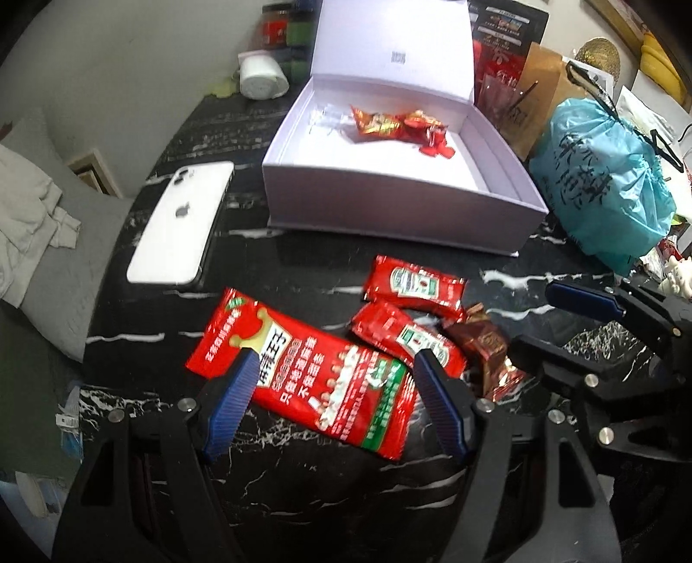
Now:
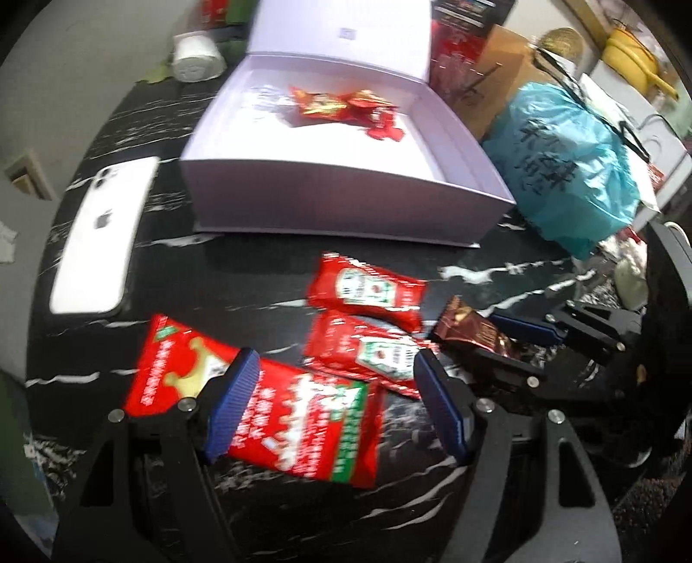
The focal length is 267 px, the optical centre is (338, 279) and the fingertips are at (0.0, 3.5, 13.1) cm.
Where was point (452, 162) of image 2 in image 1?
[496, 177]
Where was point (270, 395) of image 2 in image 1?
[319, 360]
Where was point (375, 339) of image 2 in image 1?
[413, 328]
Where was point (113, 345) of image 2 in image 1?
[184, 311]
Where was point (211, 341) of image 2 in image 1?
[275, 313]
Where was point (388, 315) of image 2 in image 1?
[432, 307]
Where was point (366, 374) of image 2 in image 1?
[405, 354]
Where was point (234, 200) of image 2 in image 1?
[305, 201]
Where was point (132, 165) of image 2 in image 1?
[209, 167]
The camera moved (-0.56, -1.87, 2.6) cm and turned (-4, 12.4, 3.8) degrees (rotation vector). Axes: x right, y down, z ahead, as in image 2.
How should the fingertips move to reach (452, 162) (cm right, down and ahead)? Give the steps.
Same point in image 1: (496, 177)
Lens distortion: too large to triangulate
Depth ≈ 23.7 cm
Right of the camera ≈ 11.8 cm
Down from the camera ≈ -12.0 cm
Offset = (right, down, depth) - fingertips = (11.8, -12.0, 23.7) - (0.0, 3.5, 13.1) = (11.8, -15.5, 10.6) cm
Between the fingers? no
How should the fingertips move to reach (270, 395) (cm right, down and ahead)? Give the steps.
Same point in image 1: (319, 360)
Lens distortion: too large to triangulate
Depth ≈ 11.9 cm
Right of the camera ≈ -3.3 cm
Down from the camera ≈ 5.7 cm
Offset = (right, down, depth) - fingertips = (-3.3, 5.7, 11.9) - (0.0, 3.5, 13.1) = (-3.3, 2.2, -1.2) cm
Between the fingers? no
